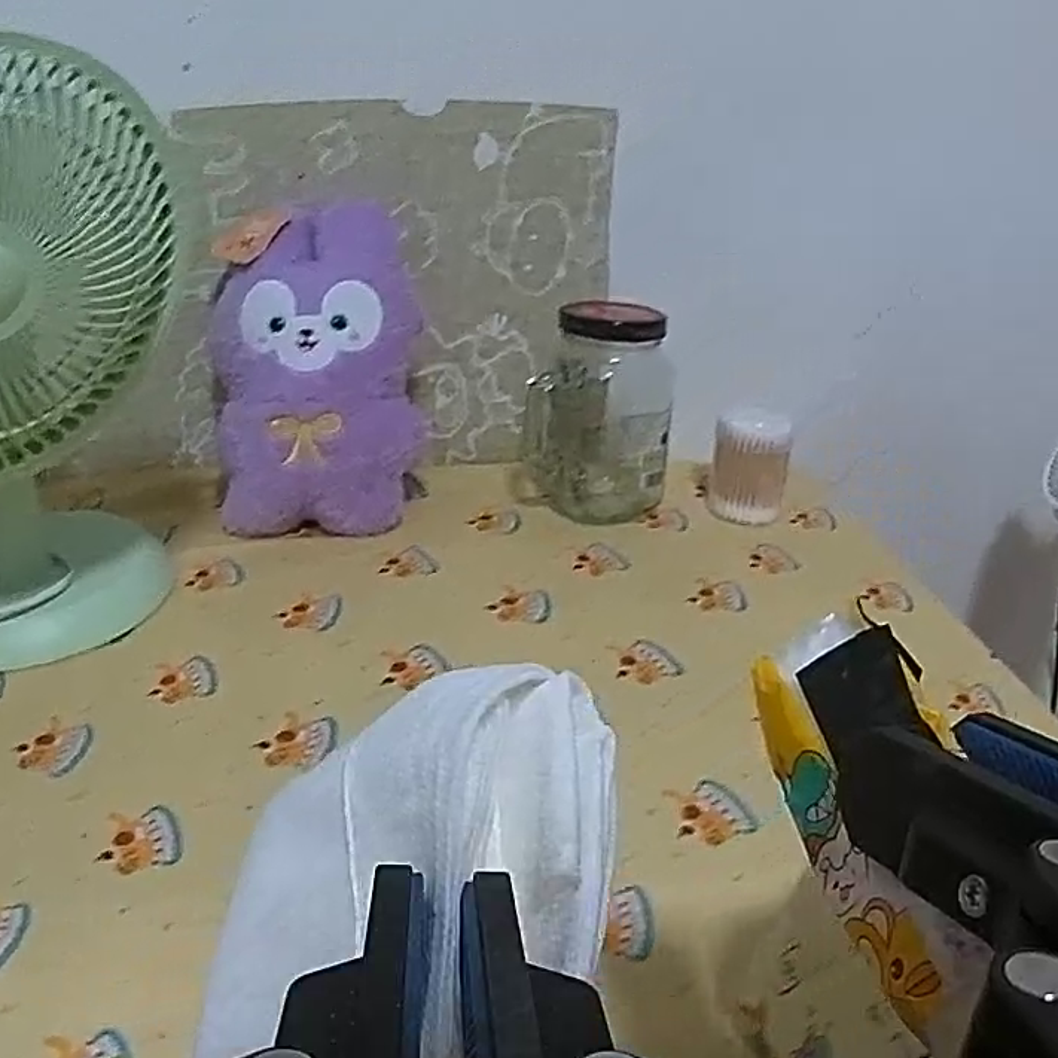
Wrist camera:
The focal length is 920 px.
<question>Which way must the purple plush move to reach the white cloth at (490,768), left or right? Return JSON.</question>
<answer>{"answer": "right"}</answer>
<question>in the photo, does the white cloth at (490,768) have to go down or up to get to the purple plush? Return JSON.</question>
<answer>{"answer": "up"}</answer>
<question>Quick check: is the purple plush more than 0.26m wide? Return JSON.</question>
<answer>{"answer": false}</answer>
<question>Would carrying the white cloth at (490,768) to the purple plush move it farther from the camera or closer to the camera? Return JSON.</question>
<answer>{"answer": "farther"}</answer>
